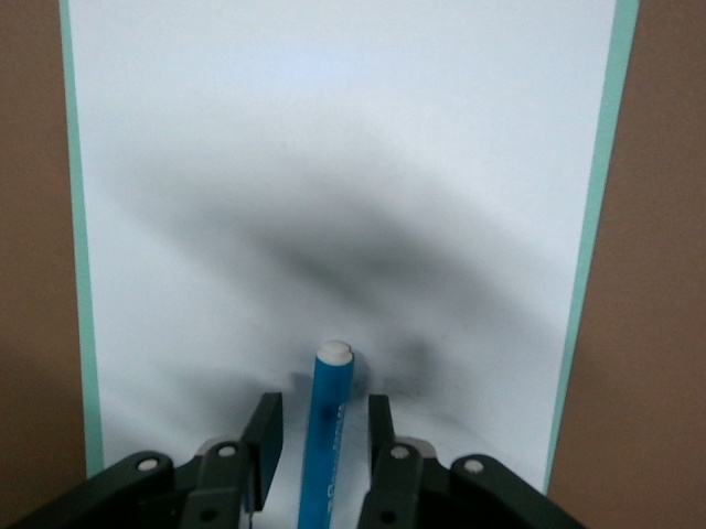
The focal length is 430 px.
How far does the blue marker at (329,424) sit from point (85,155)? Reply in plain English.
Point (85,155) and the blue marker at (329,424) are 15.5 cm apart.
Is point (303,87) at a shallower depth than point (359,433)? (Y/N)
Y
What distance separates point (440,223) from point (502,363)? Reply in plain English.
The straight-line distance between point (440,223) and point (502,363) is 6.8 cm.
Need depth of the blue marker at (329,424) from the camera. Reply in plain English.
The picture puts the blue marker at (329,424) at a depth of 17.9 cm.
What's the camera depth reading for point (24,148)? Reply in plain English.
The camera is separated from point (24,148) by 18.3 cm.
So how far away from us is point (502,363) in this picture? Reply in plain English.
Point (502,363) appears at a camera distance of 18.8 cm.
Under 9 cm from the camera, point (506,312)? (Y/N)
N
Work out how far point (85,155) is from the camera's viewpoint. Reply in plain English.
Relative to the camera, point (85,155) sits at a depth of 18.1 cm.
